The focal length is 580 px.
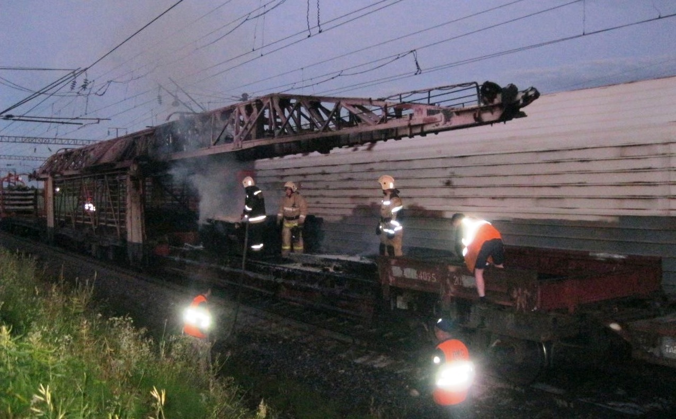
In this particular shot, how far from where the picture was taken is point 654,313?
656cm

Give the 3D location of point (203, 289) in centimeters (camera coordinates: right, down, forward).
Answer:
(-271, 161, 1162)

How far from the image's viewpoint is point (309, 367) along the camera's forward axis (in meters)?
6.78

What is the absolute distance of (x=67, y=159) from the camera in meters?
19.9

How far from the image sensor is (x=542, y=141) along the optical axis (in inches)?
377

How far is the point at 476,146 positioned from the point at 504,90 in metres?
4.01

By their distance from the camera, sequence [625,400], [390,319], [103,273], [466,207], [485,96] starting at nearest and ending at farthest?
[625,400] → [485,96] → [390,319] → [466,207] → [103,273]

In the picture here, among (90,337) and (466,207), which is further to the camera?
(466,207)

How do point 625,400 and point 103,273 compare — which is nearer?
point 625,400

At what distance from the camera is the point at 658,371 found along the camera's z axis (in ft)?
20.9

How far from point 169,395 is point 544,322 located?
138 inches

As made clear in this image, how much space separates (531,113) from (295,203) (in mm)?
4541

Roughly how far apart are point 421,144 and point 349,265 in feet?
12.2

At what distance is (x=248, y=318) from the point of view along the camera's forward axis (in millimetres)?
9156

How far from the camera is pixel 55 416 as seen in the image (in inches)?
127

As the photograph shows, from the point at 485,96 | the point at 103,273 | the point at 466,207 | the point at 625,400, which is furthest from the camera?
the point at 103,273

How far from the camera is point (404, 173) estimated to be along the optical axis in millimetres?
12273

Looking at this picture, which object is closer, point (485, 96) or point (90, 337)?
point (90, 337)

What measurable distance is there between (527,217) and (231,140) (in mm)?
6909

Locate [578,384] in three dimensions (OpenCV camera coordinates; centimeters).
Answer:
(257, 187, 616)

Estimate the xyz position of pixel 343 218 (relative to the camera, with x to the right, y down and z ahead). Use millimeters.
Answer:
(123, 227, 14070)

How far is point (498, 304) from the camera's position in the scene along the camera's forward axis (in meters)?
5.91

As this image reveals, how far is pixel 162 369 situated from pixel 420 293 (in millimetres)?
3379
